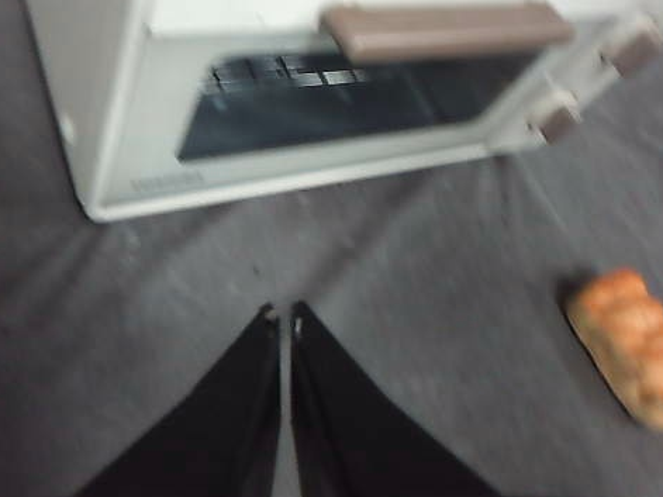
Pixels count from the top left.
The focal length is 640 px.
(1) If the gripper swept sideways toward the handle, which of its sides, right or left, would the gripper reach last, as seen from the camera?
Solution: right
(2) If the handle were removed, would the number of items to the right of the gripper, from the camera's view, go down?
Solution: yes
